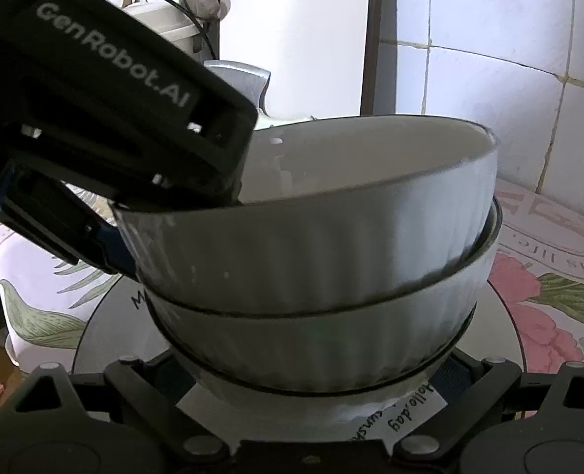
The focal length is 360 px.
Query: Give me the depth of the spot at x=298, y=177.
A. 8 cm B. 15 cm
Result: B.
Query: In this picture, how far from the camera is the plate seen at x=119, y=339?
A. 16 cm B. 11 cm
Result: A.
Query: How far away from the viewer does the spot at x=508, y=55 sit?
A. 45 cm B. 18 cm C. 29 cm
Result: C.
